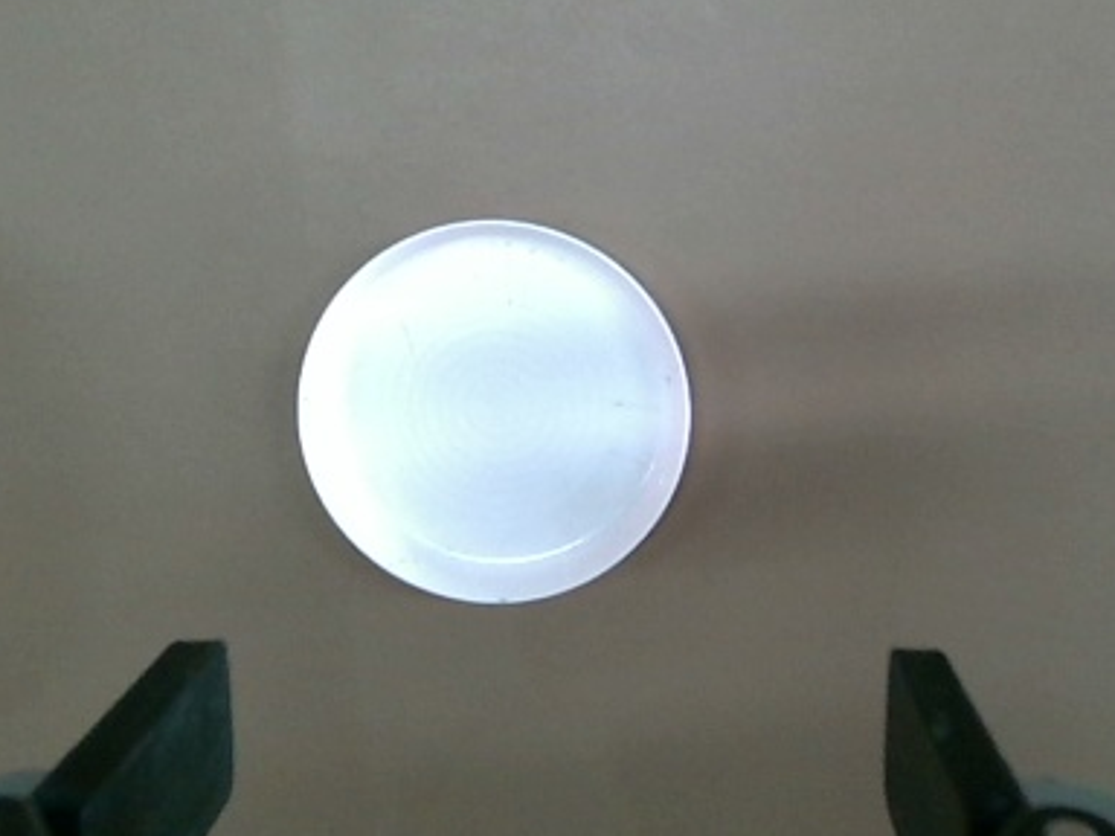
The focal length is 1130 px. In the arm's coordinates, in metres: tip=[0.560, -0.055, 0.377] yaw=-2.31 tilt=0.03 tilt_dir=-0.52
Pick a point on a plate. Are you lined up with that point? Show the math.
Plate: pixel (497, 404)
Where the gripper would land: (619, 324)
Error right in the picture: about -0.059 m
Error up in the picture: about -0.039 m
Picture right, in the arm's axes = (cos(yaw), sin(yaw)) = (cos(-2.31), sin(-2.31)) = (-0.674, -0.739)
Picture up, in the arm's axes = (-sin(yaw), cos(yaw)) = (0.739, -0.674)
Move = error right * picture right + error up * picture up = -0.059 * (-0.674, -0.739) + (-0.039) * (0.739, -0.674) = (0.011, 0.070) m
New position = tip + move = (0.560, -0.055) + (0.011, 0.070) = (0.571, 0.015) m
Length of the move = sqrt(0.011^2 + 0.070^2) = 0.071 m
Lined up (within 0.02 m)? 0.071 >= 0.02, so no
